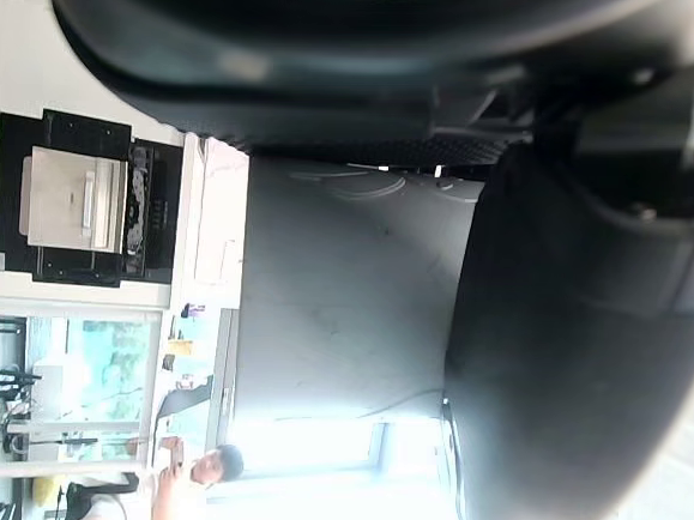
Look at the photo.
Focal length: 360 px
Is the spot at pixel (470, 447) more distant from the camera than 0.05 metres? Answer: Yep
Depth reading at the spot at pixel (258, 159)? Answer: 0.084 metres or so.
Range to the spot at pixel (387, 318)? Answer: The spot at pixel (387, 318) sits about 0.081 metres away.
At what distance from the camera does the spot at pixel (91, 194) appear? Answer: Approximately 1.190 metres.
